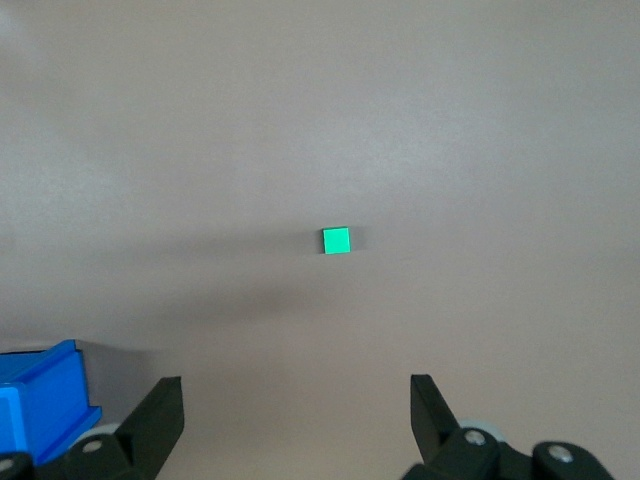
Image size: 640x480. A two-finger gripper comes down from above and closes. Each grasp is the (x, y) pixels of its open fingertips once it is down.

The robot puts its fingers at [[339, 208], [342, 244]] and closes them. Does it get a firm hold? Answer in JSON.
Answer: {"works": false, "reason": "finger_hits_object"}

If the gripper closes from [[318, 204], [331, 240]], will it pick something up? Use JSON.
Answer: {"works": false, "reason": "finger_hits_object"}

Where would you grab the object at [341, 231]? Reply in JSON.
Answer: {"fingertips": [[317, 240], [355, 237]]}

